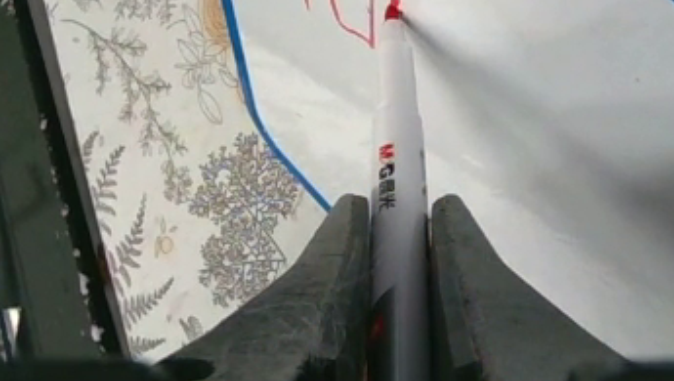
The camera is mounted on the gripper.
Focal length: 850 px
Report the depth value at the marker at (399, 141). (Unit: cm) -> 15.5 centimeters
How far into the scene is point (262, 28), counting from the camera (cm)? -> 27.0 centimeters
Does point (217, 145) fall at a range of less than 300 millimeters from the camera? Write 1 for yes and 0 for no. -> 0
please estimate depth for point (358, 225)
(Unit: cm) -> 12.8 centimeters
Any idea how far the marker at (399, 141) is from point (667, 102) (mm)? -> 49 millimeters
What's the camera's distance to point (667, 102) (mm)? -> 128 millimeters
